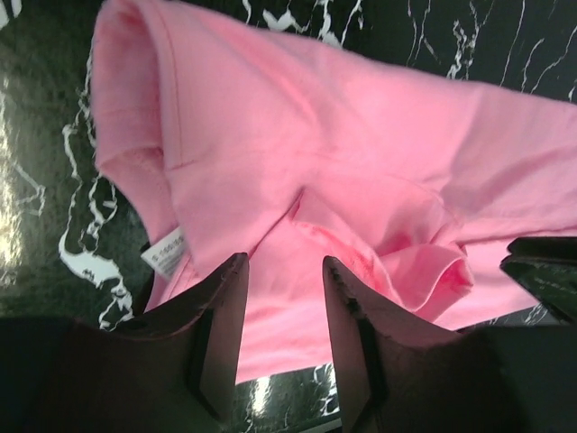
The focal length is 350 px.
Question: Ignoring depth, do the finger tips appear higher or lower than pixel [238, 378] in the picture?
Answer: higher

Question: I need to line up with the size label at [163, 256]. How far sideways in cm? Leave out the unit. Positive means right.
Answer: -6.4

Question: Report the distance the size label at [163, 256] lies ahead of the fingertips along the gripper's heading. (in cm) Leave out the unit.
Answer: 2.2

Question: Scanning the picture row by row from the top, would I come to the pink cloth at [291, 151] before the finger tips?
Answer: yes

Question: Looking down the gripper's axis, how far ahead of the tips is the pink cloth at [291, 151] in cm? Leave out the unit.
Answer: 6.7

